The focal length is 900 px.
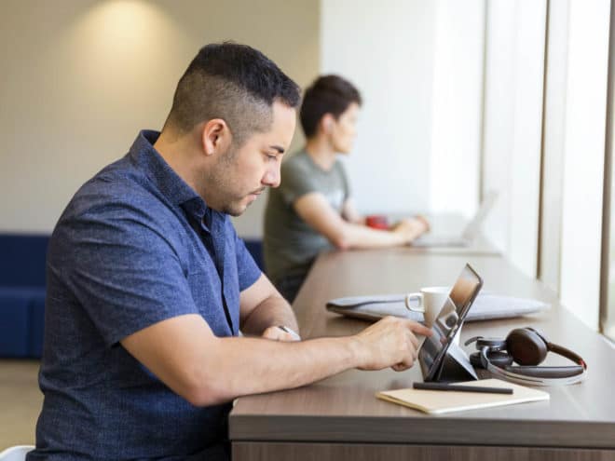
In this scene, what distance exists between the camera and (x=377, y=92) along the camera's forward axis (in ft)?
15.9

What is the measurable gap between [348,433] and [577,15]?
1.88 metres

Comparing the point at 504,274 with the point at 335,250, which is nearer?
the point at 504,274

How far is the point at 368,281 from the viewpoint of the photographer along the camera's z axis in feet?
9.00

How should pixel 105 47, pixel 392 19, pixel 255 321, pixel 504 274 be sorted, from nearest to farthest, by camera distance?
pixel 255 321 < pixel 504 274 < pixel 392 19 < pixel 105 47

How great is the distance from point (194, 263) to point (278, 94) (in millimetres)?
356

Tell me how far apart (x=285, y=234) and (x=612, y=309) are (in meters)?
1.74

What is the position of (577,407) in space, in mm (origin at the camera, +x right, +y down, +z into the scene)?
(402, 264, 1349)

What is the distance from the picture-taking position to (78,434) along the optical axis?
58.2 inches

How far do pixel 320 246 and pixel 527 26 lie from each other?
1.27 metres

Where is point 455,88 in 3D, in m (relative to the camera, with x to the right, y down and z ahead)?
(0.85, -0.82, 5.18)

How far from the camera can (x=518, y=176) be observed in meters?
4.00

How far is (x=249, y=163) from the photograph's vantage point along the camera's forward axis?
166 centimetres

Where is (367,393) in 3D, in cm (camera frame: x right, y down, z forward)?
(10, 26, 144)

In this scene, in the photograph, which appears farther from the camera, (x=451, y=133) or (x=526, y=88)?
(x=451, y=133)

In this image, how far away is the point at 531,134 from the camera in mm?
3717

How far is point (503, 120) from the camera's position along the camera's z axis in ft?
15.0

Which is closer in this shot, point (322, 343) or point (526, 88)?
point (322, 343)

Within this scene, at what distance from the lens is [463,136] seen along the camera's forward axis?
17.4ft

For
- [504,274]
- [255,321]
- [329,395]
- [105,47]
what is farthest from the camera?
[105,47]

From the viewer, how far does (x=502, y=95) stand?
4648 mm

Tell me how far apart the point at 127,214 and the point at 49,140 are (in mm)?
4801

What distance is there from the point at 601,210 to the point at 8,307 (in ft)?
13.2
